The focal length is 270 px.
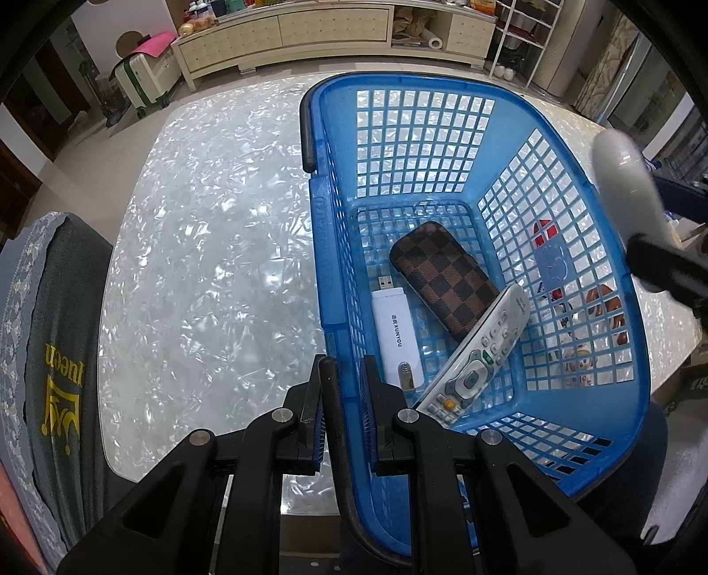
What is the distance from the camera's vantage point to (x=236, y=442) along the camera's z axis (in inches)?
2.66

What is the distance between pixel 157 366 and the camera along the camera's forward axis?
8.28 inches

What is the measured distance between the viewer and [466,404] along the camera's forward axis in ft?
0.58

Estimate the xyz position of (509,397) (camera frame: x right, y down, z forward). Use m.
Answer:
(0.144, 0.093, 0.198)

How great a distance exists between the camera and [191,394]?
203mm

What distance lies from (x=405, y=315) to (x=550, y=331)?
121 millimetres

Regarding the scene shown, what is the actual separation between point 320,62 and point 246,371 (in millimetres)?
1580

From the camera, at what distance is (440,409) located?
17.4cm

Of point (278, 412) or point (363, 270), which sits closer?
point (278, 412)

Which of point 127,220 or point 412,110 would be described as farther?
point 127,220

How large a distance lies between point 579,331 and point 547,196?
10.2 cm

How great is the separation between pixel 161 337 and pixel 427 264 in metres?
0.26

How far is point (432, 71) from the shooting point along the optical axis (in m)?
1.06

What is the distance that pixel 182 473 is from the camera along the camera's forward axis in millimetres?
51

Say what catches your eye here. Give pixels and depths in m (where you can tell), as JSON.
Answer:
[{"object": "blue plastic basket", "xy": [575, 212], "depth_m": 0.132}, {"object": "grey remote", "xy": [482, 350], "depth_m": 0.178}, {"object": "white USB stick", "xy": [394, 336], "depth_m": 0.202}, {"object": "grey covered chair", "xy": [48, 354]}, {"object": "brown checkered case", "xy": [447, 277], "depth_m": 0.210}]

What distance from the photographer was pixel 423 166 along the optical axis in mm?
218

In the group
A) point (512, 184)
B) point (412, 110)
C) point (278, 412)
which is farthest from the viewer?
point (512, 184)

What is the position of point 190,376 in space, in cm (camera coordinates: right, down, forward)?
(-14.3, 7.6, 20.9)
